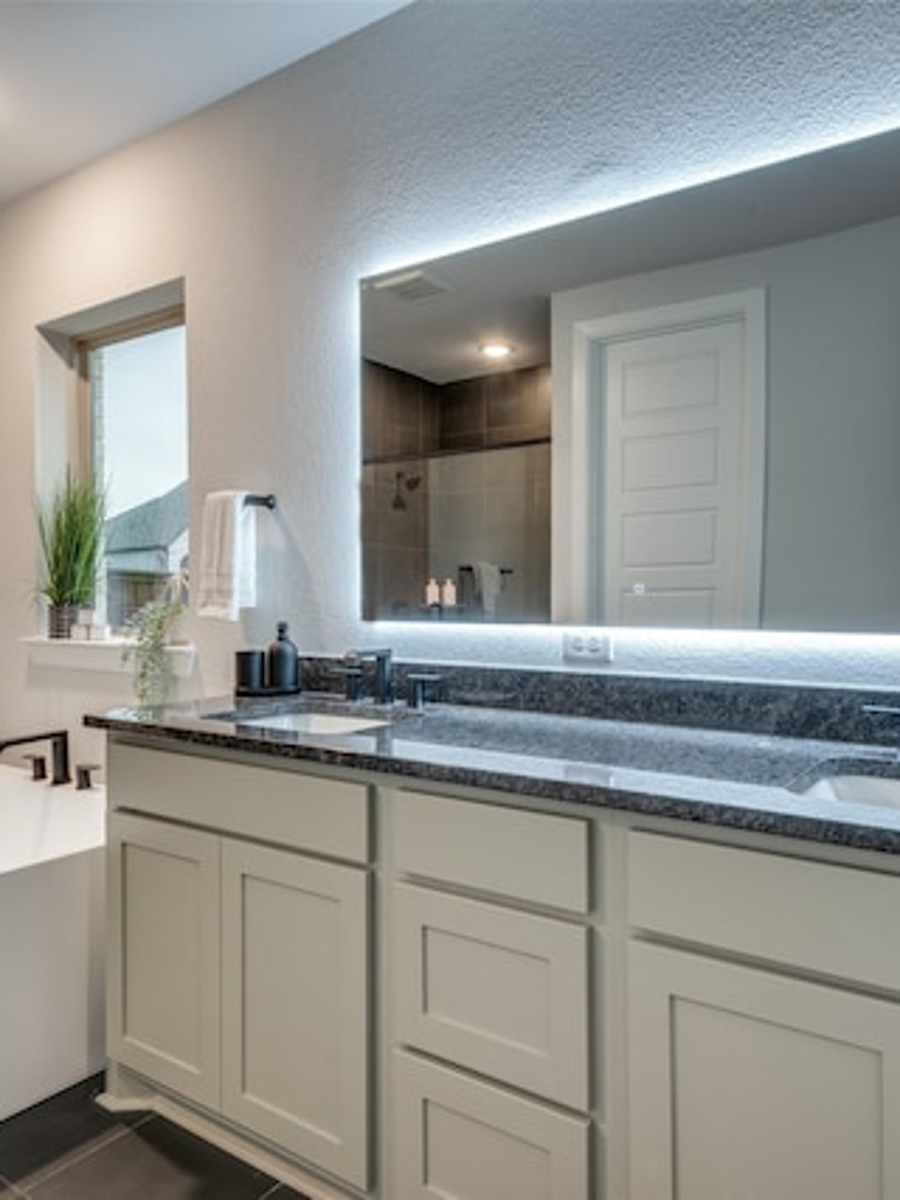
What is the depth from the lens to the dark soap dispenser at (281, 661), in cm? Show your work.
Opposite edges: (283, 621), (283, 694)
True size parallel to the image plane ≈ 19.2 cm
Apparent size = 694 - 621 = 73 px
Focal length ≈ 830 px
Distance from the camera = focal length × true size / apparent size = 830 × 19.2 / 73 = 218.3 cm
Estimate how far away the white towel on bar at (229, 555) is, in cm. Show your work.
Opposite edges: (228, 490), (228, 620)
True size parallel to the image plane ≈ 36.0 cm
Apparent size = 620 - 490 = 130 px
Distance from the camera = focal length × true size / apparent size = 830 × 36.0 / 130 = 229.8 cm
